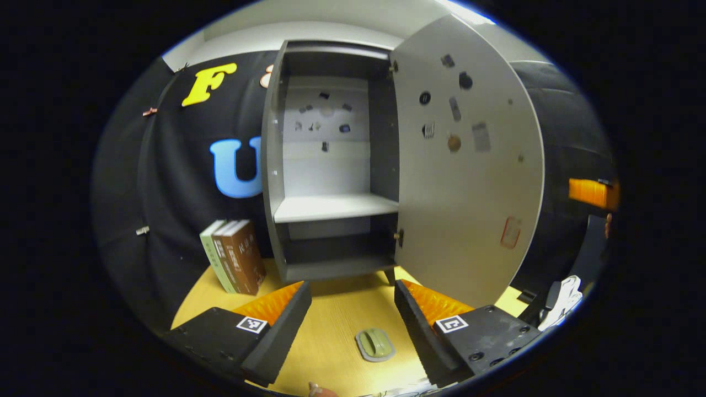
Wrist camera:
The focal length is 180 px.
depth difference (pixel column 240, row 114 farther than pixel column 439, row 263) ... 32.3 cm
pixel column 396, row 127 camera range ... 48.1 cm
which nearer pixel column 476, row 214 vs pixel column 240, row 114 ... pixel column 476, row 214
